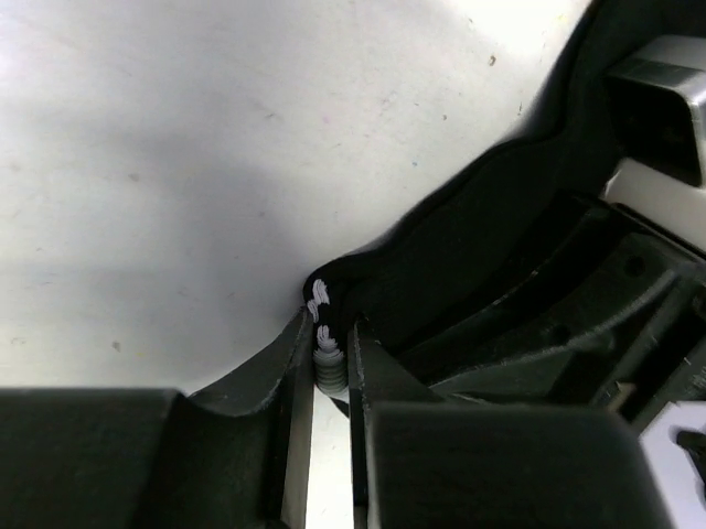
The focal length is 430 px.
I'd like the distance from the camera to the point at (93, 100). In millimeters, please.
89 mm

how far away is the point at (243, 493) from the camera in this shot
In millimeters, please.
60 mm

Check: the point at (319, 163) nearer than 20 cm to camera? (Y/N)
Y

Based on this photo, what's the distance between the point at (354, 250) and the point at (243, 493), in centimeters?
9.9 cm

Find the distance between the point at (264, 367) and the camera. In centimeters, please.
9.2 cm

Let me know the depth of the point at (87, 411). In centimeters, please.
3.3 cm

